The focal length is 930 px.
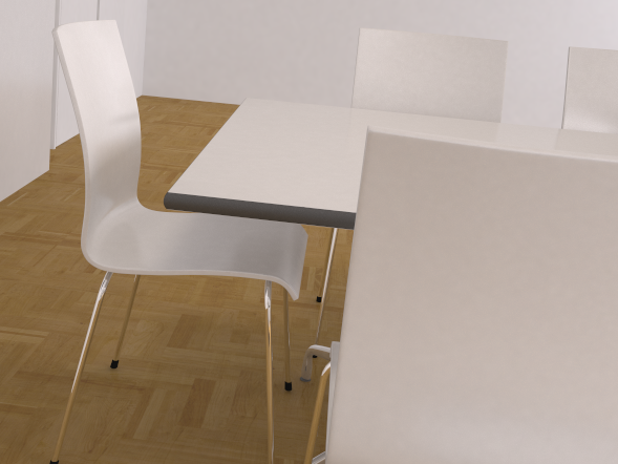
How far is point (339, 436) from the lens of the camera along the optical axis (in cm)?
121

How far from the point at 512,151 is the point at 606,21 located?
6705 mm

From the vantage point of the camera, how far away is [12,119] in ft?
13.1

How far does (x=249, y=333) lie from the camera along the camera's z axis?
2.86 meters

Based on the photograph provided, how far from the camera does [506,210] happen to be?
1036mm

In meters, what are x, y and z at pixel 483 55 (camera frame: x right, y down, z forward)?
(0.55, -0.57, 3.00)

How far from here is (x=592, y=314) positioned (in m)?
1.11

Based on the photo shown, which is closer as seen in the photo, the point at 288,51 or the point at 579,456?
the point at 579,456

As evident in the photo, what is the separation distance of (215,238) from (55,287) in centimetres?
115

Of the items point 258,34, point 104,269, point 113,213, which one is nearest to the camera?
point 104,269

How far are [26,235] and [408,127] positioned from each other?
71.1 inches

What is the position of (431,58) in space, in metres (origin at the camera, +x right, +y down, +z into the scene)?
(0.39, -0.56, 3.01)

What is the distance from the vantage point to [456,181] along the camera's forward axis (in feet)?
3.37

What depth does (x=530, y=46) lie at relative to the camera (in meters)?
7.27

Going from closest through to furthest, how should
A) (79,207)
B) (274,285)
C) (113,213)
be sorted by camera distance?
(113,213) < (274,285) < (79,207)

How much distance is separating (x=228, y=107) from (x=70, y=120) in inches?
79.7

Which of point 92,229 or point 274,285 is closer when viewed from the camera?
point 92,229

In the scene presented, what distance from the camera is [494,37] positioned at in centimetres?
726

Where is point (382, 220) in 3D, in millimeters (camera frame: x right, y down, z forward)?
(84, -13, 1083)

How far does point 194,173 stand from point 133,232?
1.84 ft

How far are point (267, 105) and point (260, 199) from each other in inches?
42.3

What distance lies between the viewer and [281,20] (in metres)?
7.28

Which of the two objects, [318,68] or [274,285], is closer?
[274,285]
